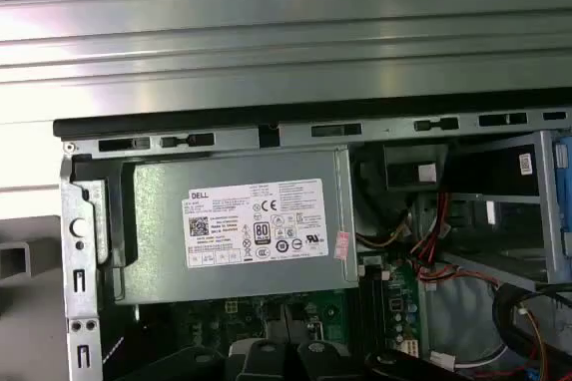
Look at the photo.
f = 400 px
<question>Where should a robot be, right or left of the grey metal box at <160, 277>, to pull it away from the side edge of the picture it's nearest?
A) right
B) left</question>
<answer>A</answer>
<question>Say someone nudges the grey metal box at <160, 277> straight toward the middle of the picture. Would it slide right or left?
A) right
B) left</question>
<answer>A</answer>
